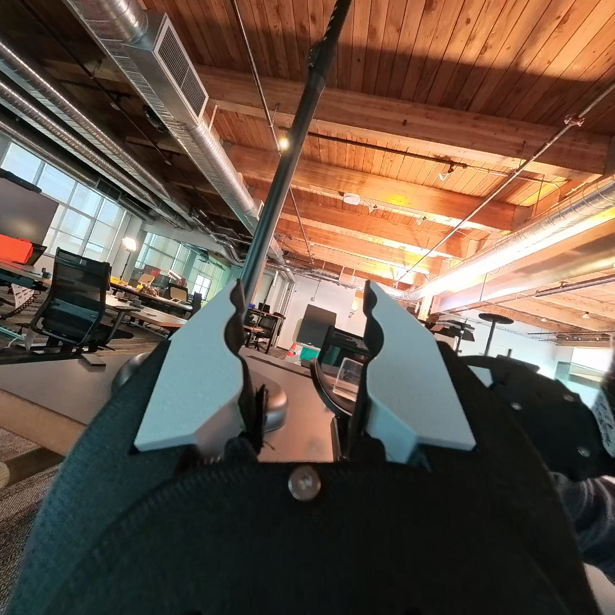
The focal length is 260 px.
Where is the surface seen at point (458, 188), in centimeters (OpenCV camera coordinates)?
(210.1, -165.6, 358.2)

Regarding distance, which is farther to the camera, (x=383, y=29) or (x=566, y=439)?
(x=383, y=29)

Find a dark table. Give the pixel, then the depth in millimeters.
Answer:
[299, 435], 349 millimeters

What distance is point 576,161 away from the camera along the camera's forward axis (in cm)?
234.7

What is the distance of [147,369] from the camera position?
0.259ft

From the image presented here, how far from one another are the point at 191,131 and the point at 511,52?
291.1 centimetres

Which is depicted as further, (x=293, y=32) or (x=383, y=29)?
(x=293, y=32)

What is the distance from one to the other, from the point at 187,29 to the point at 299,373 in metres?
3.623

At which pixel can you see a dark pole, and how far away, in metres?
(293, 159), 0.422 metres

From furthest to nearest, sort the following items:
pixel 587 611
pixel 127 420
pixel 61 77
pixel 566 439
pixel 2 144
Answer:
1. pixel 2 144
2. pixel 61 77
3. pixel 566 439
4. pixel 127 420
5. pixel 587 611

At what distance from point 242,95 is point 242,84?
0.132 m

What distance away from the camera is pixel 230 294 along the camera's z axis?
0.385ft

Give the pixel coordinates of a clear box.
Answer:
(347, 372)

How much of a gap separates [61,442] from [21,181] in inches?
258.25

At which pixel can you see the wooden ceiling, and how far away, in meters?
(432, 83), 2.357 meters

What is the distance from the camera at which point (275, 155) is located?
159.40 inches

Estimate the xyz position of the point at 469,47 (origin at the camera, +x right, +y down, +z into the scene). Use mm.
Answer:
(1269, -2039, 2026)

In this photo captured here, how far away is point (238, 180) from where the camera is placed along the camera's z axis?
386.4 centimetres

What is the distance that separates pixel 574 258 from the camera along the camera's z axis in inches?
125.32

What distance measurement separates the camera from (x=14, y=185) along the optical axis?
432.5cm

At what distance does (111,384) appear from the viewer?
1.055ft

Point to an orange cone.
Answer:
(291,351)
